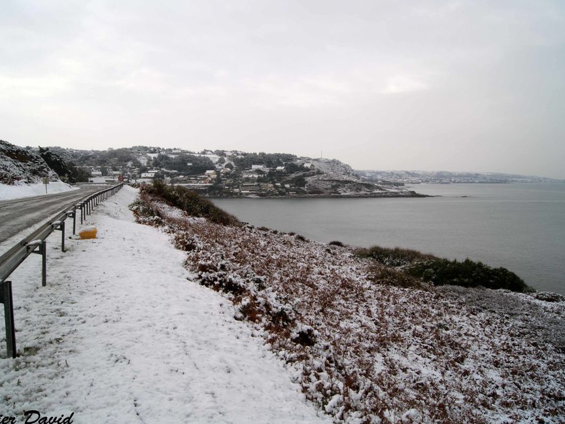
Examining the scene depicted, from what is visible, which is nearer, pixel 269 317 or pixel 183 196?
pixel 269 317

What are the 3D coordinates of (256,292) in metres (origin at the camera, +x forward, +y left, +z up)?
(10.14, 0.79, -2.34)

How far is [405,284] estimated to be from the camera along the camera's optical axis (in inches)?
644

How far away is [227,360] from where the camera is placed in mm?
5969

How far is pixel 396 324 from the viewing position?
37.2 ft

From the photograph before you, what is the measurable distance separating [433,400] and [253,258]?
400 inches

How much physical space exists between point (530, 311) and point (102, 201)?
22602mm

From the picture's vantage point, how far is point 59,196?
2341 centimetres

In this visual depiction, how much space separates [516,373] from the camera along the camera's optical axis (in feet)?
30.0

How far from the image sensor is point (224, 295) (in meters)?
9.42

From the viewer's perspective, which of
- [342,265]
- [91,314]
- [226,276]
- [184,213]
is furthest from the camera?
[184,213]

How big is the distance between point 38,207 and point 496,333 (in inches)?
774

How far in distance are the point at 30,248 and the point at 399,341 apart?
9.24m

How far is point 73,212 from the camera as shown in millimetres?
10929

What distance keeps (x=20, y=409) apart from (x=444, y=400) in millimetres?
7456

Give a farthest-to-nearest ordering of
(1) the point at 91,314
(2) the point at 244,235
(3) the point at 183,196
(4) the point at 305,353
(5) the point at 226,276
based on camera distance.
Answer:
(3) the point at 183,196, (2) the point at 244,235, (5) the point at 226,276, (4) the point at 305,353, (1) the point at 91,314

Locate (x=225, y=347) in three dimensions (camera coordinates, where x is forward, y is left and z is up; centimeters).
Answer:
(641, 106, -252)

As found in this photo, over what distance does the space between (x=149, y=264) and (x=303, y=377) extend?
6.02 metres

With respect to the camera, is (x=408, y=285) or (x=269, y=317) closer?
(x=269, y=317)

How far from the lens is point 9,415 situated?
3489mm

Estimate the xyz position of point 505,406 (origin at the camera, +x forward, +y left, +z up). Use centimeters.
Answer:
(775, -476, -417)

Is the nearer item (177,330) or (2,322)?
(2,322)

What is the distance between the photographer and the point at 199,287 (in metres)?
9.37
